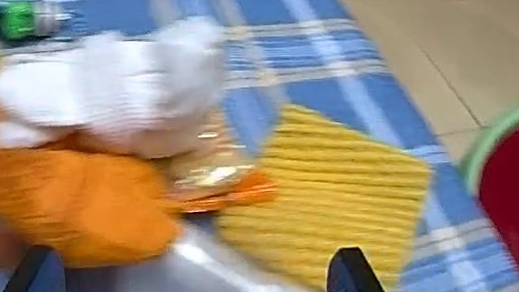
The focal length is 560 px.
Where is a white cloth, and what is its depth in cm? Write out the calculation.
Location: (141, 96)
Endpoints: (0, 118), (224, 79)
Apparent size = √((224 - 0)² + (118 - 79)²) = 227 px
Physical size ≈ 7.6 cm
Depth = focal length · physical size / apparent size = 560 · 7.6 / 227 = 18.7 cm
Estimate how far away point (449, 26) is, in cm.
146.3
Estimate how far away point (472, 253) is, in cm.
23.3
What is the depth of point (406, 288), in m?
0.217
